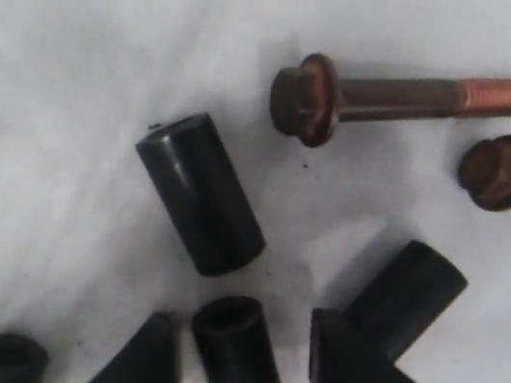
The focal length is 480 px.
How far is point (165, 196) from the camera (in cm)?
10.9
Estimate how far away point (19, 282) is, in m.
0.115
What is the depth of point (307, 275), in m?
0.134
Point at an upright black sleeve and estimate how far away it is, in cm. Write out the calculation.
Position in the image: (240, 372)
Endpoints: (208, 381), (275, 365)
Size in pixels = √((275 − 208)² + (381 − 365)²) = 69 px
Actual size ≈ 1.8 cm
Depth = focal length × actual size ÷ size in pixels = 480 × 1.8 ÷ 69 = 12.5 cm
